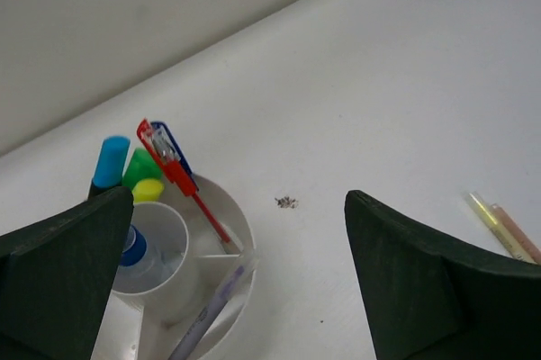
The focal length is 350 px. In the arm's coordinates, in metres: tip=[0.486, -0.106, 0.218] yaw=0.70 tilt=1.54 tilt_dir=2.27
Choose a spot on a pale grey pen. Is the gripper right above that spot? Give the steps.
Pale grey pen: pixel (208, 317)
Where the gripper would land: (244, 282)
Error right in the image ≈ -0.025 m
Error up in the image ≈ -0.018 m
Image right, in the arm's axes = (cos(yaw), sin(yaw)) = (cos(0.70), sin(0.70)) = (0.765, 0.644)
Image up, in the arm's axes = (-sin(yaw), cos(yaw)) = (-0.644, 0.765)
Move = error right × image right + error up × image up = -0.025 × (0.765, 0.644) + (-0.018) × (-0.644, 0.765) = (-0.008, -0.030) m
New position = tip + move = (0.486, -0.106) + (-0.008, -0.030) = (0.478, -0.136) m
Distance to move = √((-0.008)² + (-0.030)²) = 0.031 m
Lined up (within 0.02 m)? 0.031 ≥ 0.02, so no
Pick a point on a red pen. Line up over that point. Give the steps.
Red pen: pixel (181, 179)
Where the gripper would land: (244, 282)
Error right in the image ≈ -0.048 m
Error up in the image ≈ 0.069 m
Image right, in the arm's axes = (cos(yaw), sin(yaw)) = (cos(0.70), sin(0.70)) = (0.765, 0.644)
Image up, in the arm's axes = (-sin(yaw), cos(yaw)) = (-0.644, 0.765)
Move = error right × image right + error up × image up = -0.048 × (0.765, 0.644) + 0.069 × (-0.644, 0.765) = (-0.081, 0.022) m
New position = tip + move = (0.486, -0.106) + (-0.081, 0.022) = (0.405, -0.084) m
Distance to move = √((-0.081)² + 0.022²) = 0.084 m
Lined up before the move (within 0.02 m)? 0.084 ≥ 0.02, so no
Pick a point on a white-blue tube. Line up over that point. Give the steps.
White-blue tube: pixel (131, 249)
Where the gripper would land: (244, 282)
Error right in the image ≈ -0.066 m
Error up in the image ≈ 0.005 m
Image right, in the arm's axes = (cos(yaw), sin(yaw)) = (cos(0.70), sin(0.70)) = (0.765, 0.644)
Image up, in the arm's axes = (-sin(yaw), cos(yaw)) = (-0.644, 0.765)
Move = error right × image right + error up × image up = -0.066 × (0.765, 0.644) + 0.005 × (-0.644, 0.765) = (-0.054, -0.039) m
New position = tip + move = (0.486, -0.106) + (-0.054, -0.039) = (0.432, -0.145) m
Distance to move = √((-0.054)² + (-0.039)²) = 0.067 m
Lined up before the move (within 0.02 m)? 0.067 ≥ 0.02, so no
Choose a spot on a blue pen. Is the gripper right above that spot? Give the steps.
Blue pen: pixel (164, 138)
Where the gripper would land: (244, 282)
Error right in the image ≈ -0.061 m
Error up in the image ≈ 0.096 m
Image right, in the arm's axes = (cos(yaw), sin(yaw)) = (cos(0.70), sin(0.70)) = (0.765, 0.644)
Image up, in the arm's axes = (-sin(yaw), cos(yaw)) = (-0.644, 0.765)
Move = error right × image right + error up × image up = -0.061 × (0.765, 0.644) + 0.096 × (-0.644, 0.765) = (-0.108, 0.034) m
New position = tip + move = (0.486, -0.106) + (-0.108, 0.034) = (0.378, -0.072) m
Distance to move = √((-0.108)² + 0.034²) = 0.113 m
Lined up (within 0.02 m)? 0.113 ≥ 0.02, so no
